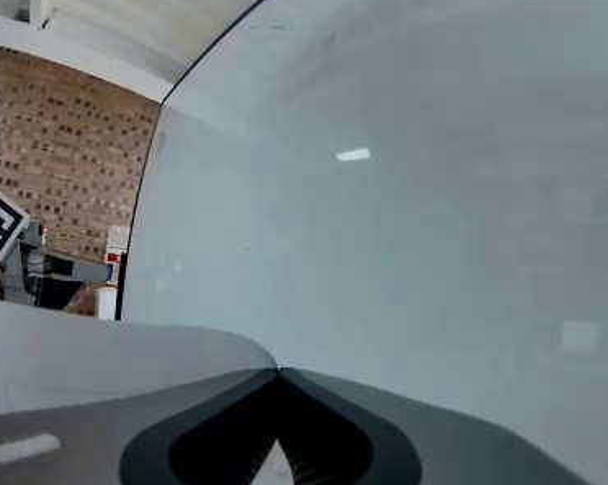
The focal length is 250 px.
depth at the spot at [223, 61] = 17.3 in
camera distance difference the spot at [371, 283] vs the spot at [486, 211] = 1.6 in
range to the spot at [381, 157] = 7.4 in
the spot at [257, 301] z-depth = 9.8 in
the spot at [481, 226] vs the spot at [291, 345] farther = the spot at [291, 345]
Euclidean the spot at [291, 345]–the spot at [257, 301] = 2.5 in
